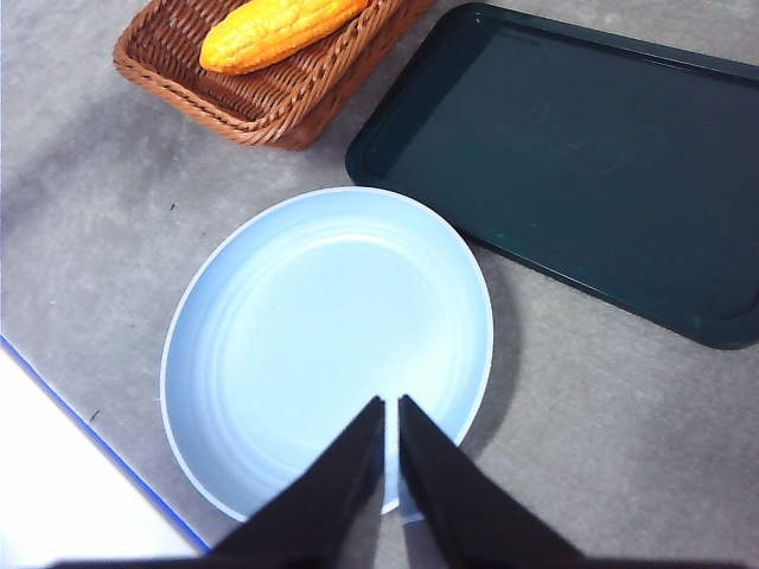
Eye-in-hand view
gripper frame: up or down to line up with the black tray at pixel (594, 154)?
up

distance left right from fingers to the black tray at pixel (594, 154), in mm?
120mm right

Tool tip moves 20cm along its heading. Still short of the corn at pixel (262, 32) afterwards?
yep

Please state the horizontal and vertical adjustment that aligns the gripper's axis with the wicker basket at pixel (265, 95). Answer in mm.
94mm left, 58mm up

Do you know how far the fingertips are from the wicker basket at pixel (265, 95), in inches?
13.6in

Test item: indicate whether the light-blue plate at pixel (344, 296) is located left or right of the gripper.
left

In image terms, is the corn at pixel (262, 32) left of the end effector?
yep

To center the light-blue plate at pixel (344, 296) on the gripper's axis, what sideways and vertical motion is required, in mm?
28mm left, 56mm down

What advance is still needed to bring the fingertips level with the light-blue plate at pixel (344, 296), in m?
0.203m

